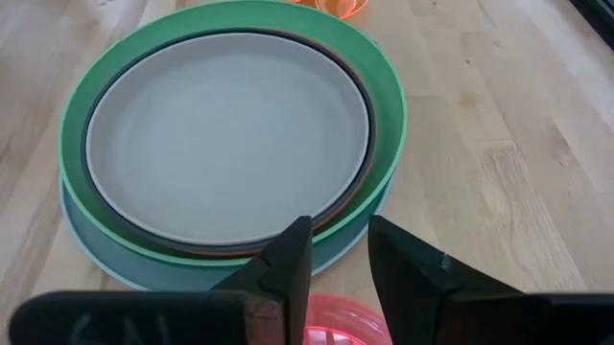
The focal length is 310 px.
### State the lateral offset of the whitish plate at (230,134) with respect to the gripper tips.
6.8 cm left

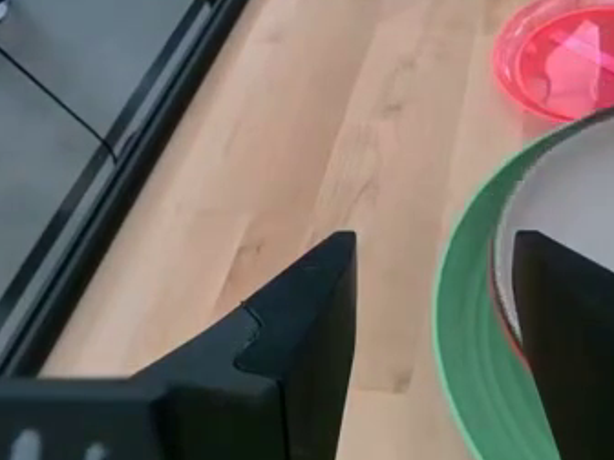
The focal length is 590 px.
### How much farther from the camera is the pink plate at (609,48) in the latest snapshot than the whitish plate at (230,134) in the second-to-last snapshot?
22.3 cm

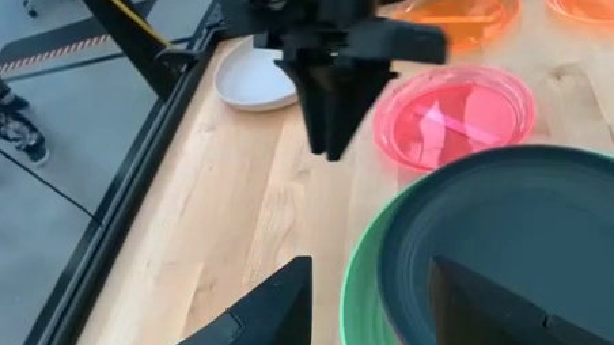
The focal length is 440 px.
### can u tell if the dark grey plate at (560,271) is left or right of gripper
Right

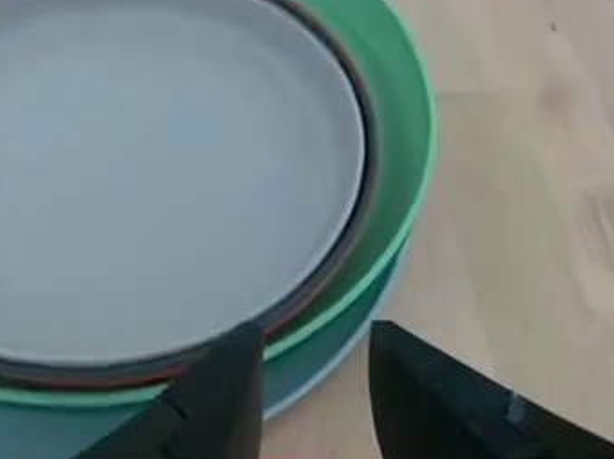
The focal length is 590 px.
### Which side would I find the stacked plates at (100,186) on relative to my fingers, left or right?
Left

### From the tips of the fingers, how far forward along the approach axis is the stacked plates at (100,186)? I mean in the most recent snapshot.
About 11.8 cm

